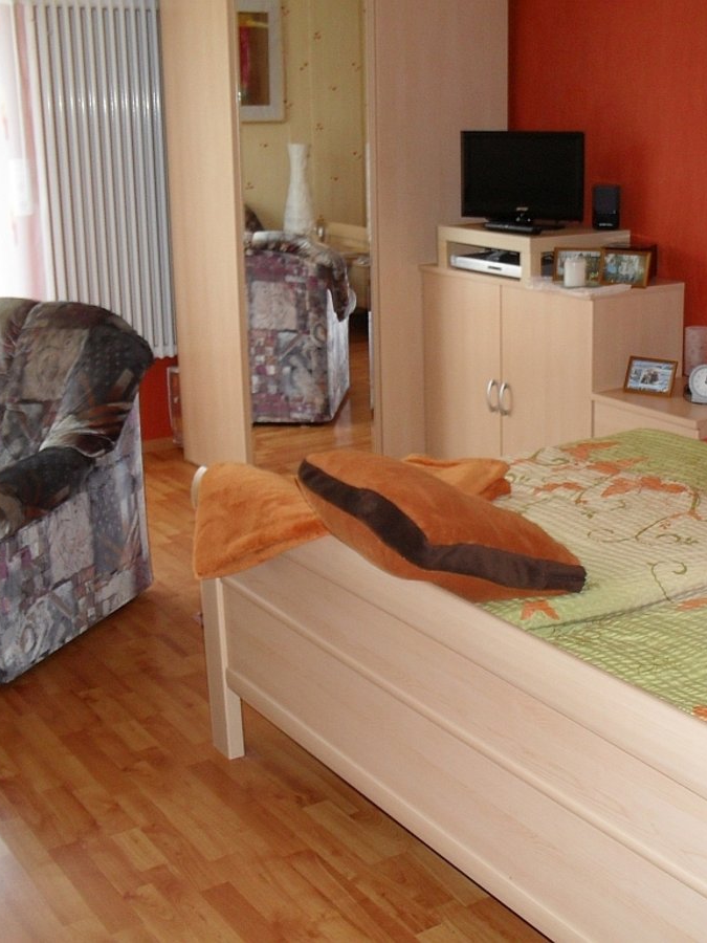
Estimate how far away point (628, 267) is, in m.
4.40
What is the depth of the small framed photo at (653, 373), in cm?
428.9
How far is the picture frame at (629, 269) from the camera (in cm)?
441.3
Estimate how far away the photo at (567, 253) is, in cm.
449.3
